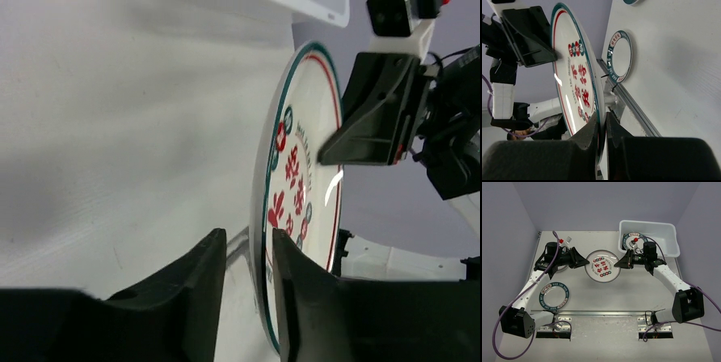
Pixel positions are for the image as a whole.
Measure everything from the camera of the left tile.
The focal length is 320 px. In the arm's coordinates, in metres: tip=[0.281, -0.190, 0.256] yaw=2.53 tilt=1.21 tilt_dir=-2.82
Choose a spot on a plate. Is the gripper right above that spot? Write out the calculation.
Plate: pixel (303, 154)
Where the gripper would land: (21, 212)
Offset right in the image ~ 0.098 m
Offset up in the image ~ 0.047 m
Image right, in the arm's axes = (cos(yaw), sin(yaw)) = (cos(2.53), sin(2.53)) = (-0.819, 0.574)
Image up, in the arm's axes = (-sin(yaw), cos(yaw)) = (-0.574, -0.819)
Move = offset right * image right + offset up * image up = 0.098 * (-0.819, 0.574) + 0.047 * (-0.574, -0.819) = (-0.107, 0.018) m
Target = tip + move = (0.281, -0.190) + (-0.107, 0.018) = (0.174, -0.172) m
Length of the move = sqrt((-0.107)**2 + 0.018**2) = 0.109 m
Lined up (within 0.02 m)? 0.109 >= 0.02, so no
